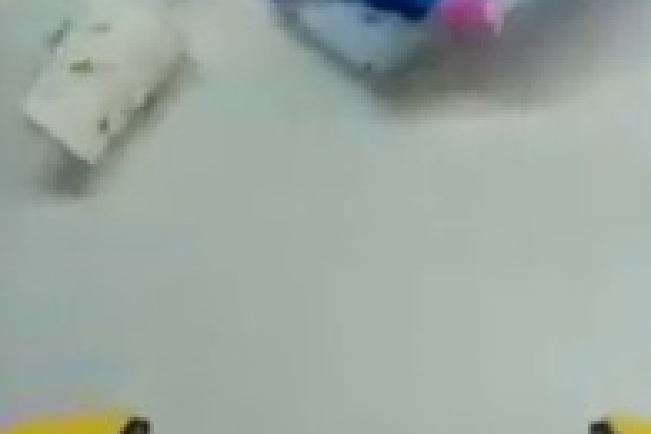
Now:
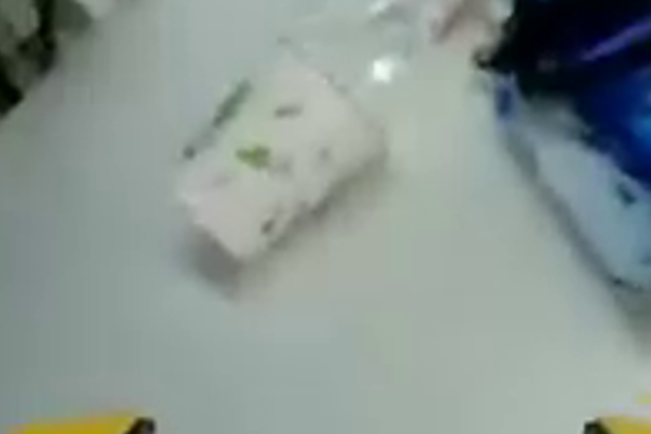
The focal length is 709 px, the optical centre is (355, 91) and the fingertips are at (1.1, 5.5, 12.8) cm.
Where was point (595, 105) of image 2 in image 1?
out of view
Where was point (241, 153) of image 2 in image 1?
[72, 67]
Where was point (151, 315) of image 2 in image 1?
[19, 235]
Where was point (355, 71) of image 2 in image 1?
[155, 2]
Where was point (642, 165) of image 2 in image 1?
out of view
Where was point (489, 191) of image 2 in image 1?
[270, 56]
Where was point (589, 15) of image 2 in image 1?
out of view
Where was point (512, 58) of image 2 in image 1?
out of view
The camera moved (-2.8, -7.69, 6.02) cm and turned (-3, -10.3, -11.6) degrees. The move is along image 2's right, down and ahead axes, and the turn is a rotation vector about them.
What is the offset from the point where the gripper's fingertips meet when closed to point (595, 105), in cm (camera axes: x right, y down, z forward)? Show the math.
Match in image 1: out of view, so can't triangulate
Depth by eye ≈ 26.6 cm
Right of the camera ≈ 9.4 cm
Down from the camera ≈ 0.5 cm
From the fingertips = (right, down, depth) − fingertips = (9.4, 0.5, 26.6) − (1.1, 5.5, 12.8) = (8.3, -5.0, 13.8) cm
Is that point where the fingertips would close? no
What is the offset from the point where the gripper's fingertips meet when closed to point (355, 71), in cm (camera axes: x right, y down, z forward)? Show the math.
Match in image 1: (155, 2)
Lens distortion: small
Corrected for the turn = (155, 2) rotated by (3, 10.3, 11.6) degrees = (310, -57)
Shift in y = -57 − 71 = -128 px
Pixels from centre = -57 − 91 = -148 px
Depth = (focal length × move down − pixels from centre × move ahead) / shift = (709 × (-7.69) − (-148) × 6.02) / (-128) = (-5452.21 − (-890.96)) / (-128) = -4561.25 / (-128) = 35.6 cm
Right of the camera = (x − centre x) × depth / focal length = (355 − 355) × 35.6 / 709 = 0.0 cm
Down from the camera = (y − centre y) × depth / focal length = (71 − 91) × 35.6 / 709 = -1.0 cm
From the fingertips = (right, down, depth) − fingertips = (0.0, -1.0, 35.6) − (1.1, 5.5, 12.8) = (-1.1, -6.5, 22.8) cm
Is that point where the fingertips would close? no
